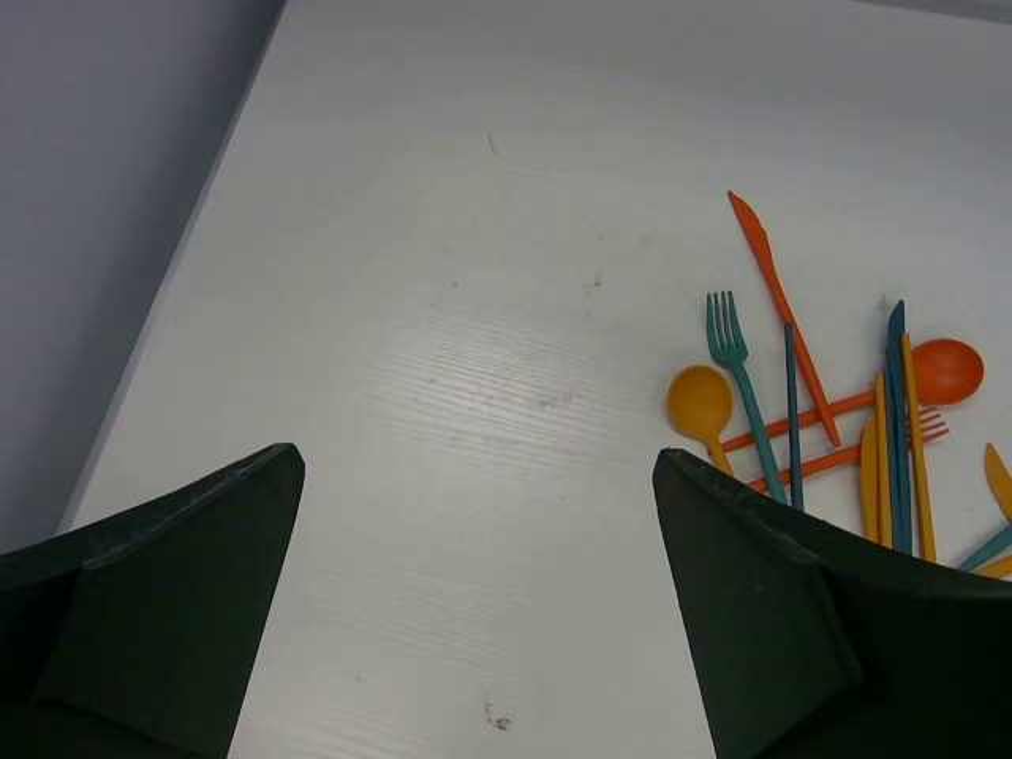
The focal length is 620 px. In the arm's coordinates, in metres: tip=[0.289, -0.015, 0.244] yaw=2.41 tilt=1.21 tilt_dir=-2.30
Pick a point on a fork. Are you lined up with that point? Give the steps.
Fork: pixel (725, 339)
Going straight down, the gripper lands at: (493, 542)
Gap right in the image ≈ 0.149 m
Gap up in the image ≈ 0.127 m
Image right, in the arm's axes = (cos(yaw), sin(yaw)) = (cos(2.41), sin(2.41)) = (-0.744, 0.668)
Image up, in the arm's axes = (-sin(yaw), cos(yaw)) = (-0.668, -0.744)
Move = gap right · image right + gap up · image up = 0.149 · (-0.744, 0.668) + 0.127 · (-0.668, -0.744) = (-0.196, 0.005) m
Goal = tip + move = (0.289, -0.015) + (-0.196, 0.005) = (0.093, -0.010) m
Distance to move = √((-0.196)² + 0.005²) = 0.196 m
Lined up (within 0.02 m)? 0.196 ≥ 0.02, so no
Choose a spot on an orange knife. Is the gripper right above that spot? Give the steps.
Orange knife: pixel (750, 222)
Going straight down, the gripper lands at: (493, 542)
Gap right in the image ≈ 0.177 m
Gap up in the image ≈ 0.215 m
Image right, in the arm's axes = (cos(yaw), sin(yaw)) = (cos(2.41), sin(2.41)) = (-0.744, 0.668)
Image up, in the arm's axes = (-sin(yaw), cos(yaw)) = (-0.668, -0.744)
Move = gap right · image right + gap up · image up = 0.177 · (-0.744, 0.668) + 0.215 · (-0.668, -0.744) = (-0.275, -0.042) m
Goal = tip + move = (0.289, -0.015) + (-0.275, -0.042) = (0.014, -0.057) m
Distance to move = √((-0.275)² + (-0.042)²) = 0.278 m
Lined up (within 0.02 m)? 0.278 ≥ 0.02, so no
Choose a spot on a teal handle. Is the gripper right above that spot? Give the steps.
Teal handle: pixel (764, 449)
Going straight down, the gripper lands at: (493, 542)
Gap right in the image ≈ 0.162 m
Gap up in the image ≈ 0.053 m
Image right, in the arm's axes = (cos(yaw), sin(yaw)) = (cos(2.41), sin(2.41)) = (-0.744, 0.668)
Image up, in the arm's axes = (-sin(yaw), cos(yaw)) = (-0.668, -0.744)
Move = gap right · image right + gap up · image up = 0.162 · (-0.744, 0.668) + 0.053 · (-0.668, -0.744) = (-0.156, 0.069) m
Goal = tip + move = (0.289, -0.015) + (-0.156, 0.069) = (0.133, 0.054) m
Distance to move = √((-0.156)² + 0.069²) = 0.171 m
Lined up (within 0.02 m)? 0.171 ≥ 0.02, so no
